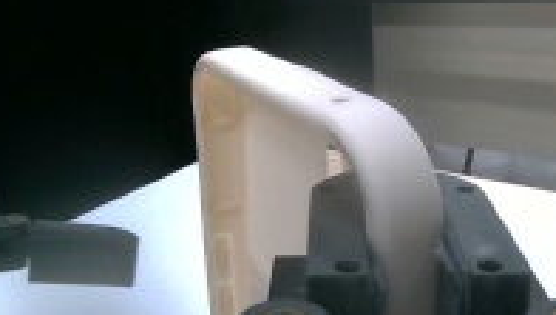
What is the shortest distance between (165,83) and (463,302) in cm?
158.6

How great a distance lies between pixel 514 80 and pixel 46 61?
43.28 inches

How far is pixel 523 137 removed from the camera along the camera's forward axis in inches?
60.83

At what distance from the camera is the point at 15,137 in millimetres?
1365

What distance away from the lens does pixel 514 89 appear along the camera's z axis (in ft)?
4.974

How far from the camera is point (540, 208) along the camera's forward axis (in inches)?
18.69

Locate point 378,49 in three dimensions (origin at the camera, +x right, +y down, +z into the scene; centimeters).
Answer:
(29.2, -30.7, 175.8)

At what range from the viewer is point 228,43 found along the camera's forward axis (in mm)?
1591

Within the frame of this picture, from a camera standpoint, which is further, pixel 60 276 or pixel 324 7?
pixel 324 7

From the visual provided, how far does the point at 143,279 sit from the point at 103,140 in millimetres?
1133

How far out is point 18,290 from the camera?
0.451 m

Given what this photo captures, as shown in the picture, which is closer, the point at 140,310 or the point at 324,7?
the point at 140,310

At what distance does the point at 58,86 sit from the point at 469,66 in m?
1.001

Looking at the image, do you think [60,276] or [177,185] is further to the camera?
[177,185]

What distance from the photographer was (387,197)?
87 millimetres

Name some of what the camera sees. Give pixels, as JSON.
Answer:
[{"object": "case", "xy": [285, 148]}]

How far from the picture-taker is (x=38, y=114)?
139.7 centimetres

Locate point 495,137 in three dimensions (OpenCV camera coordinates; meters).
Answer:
(0.582, -0.053, 1.605)
